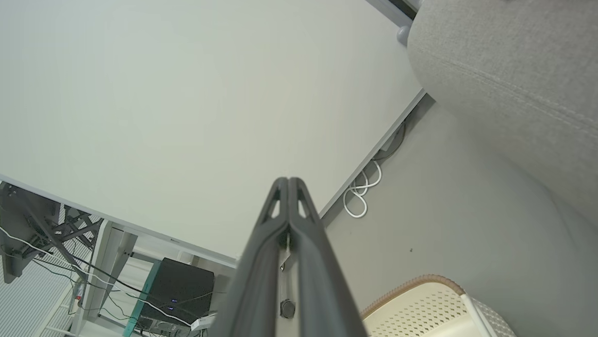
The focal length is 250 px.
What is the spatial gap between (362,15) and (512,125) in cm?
50.6

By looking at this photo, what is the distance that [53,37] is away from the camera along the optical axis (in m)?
0.55

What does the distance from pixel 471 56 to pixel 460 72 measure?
2.3cm

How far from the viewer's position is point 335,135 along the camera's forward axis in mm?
765

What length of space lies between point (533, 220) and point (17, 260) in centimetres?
147.3

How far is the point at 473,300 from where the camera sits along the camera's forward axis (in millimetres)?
328

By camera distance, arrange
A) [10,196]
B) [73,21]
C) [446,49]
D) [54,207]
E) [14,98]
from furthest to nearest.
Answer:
1. [54,207]
2. [10,196]
3. [14,98]
4. [73,21]
5. [446,49]

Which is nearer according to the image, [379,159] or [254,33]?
[254,33]

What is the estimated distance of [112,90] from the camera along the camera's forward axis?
62.6 centimetres

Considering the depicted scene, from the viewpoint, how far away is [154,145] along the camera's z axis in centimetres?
71.8

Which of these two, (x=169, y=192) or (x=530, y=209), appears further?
(x=169, y=192)

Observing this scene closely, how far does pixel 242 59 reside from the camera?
62.8 centimetres

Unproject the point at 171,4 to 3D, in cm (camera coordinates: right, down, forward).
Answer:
(-28.8, -37.1, 55.1)

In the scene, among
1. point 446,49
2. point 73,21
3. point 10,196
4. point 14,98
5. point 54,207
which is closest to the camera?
point 446,49

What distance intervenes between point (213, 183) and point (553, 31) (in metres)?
0.80

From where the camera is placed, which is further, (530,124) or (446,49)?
(446,49)

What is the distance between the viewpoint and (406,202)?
0.70 meters

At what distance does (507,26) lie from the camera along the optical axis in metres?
0.22

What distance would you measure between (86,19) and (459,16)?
2.410 feet

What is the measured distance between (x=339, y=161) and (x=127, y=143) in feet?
2.10

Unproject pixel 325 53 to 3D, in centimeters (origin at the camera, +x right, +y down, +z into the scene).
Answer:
(6.7, -29.3, 64.3)

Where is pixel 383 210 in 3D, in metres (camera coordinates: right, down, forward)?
(0.254, 0.125, 0.759)

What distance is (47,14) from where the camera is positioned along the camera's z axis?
521 millimetres
